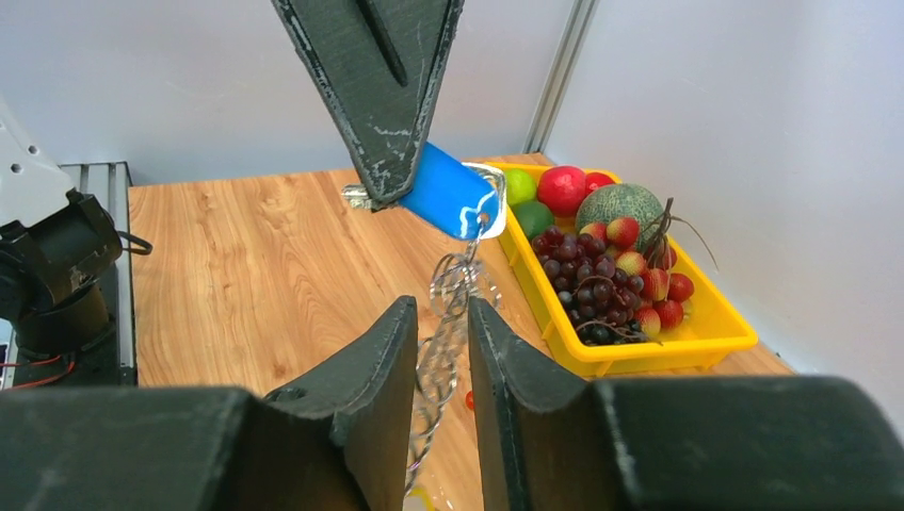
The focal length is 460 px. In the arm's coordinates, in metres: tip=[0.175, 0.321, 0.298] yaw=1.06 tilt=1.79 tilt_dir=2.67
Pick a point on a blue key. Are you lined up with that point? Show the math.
Blue key: at (453, 196)
Where the gripper would land if it went straight down: below the picture
Offset right in the picture ≈ 0.000 m
Offset up in the picture ≈ 0.020 m
Picture right, in the arm's axes = (cos(yaw), sin(yaw)) = (cos(1.06), sin(1.06)) = (0.489, 0.872)
Picture up, in the arm's axes = (-sin(yaw), cos(yaw)) = (-0.872, 0.489)
Move = offset right * picture right + offset up * picture up = 0.000 * (0.489, 0.872) + 0.020 * (-0.872, 0.489) = (-0.017, 0.010) m
Target = tip + move = (0.175, 0.321) + (-0.017, 0.010) = (0.158, 0.331) m
Length of the move = sqrt((-0.017)^2 + 0.010^2) = 0.01972 m
Lined up (within 0.02 m)? 0.01972 < 0.02, so yes
